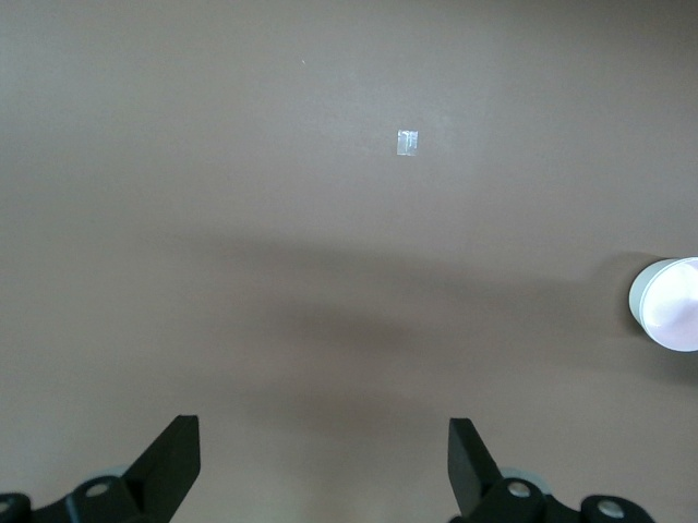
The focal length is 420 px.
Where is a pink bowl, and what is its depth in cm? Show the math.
Location: (668, 306)
Endpoints: (663, 259), (663, 347)
Apparent size = 347 - 259 = 88 px
Actual size ~ 11.3 cm
Distance from the camera = focal length * actual size / apparent size = 420 * 11.3 / 88 = 53.9 cm
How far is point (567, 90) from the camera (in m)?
0.513
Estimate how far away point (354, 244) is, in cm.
56.5
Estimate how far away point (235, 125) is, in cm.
54.1
